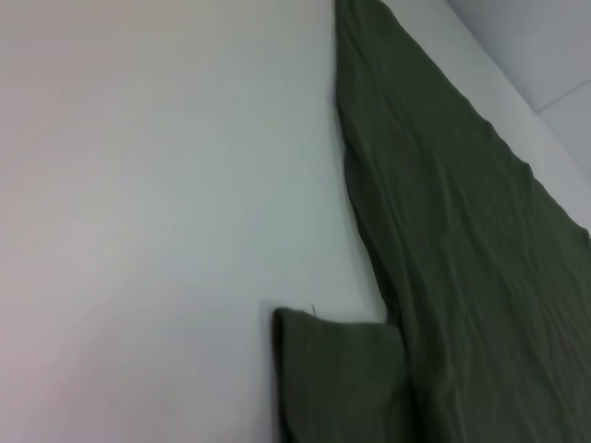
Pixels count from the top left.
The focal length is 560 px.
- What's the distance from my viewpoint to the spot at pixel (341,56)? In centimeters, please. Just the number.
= 42.9
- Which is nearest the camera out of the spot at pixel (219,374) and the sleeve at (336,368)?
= spot at pixel (219,374)
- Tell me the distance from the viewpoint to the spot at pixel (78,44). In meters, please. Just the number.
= 0.225
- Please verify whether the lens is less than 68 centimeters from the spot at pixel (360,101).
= yes
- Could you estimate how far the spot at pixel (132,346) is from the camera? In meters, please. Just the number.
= 0.176
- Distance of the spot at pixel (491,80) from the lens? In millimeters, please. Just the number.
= 824
